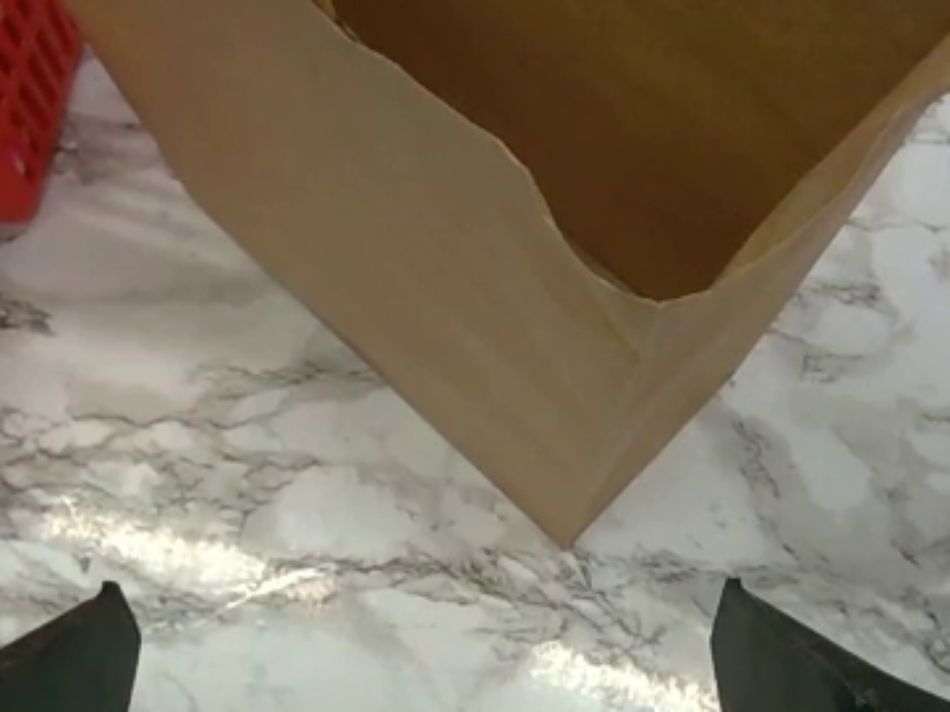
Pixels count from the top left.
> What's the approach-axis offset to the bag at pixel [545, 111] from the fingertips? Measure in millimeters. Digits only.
311
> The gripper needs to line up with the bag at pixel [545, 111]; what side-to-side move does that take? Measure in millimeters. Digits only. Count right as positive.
+43
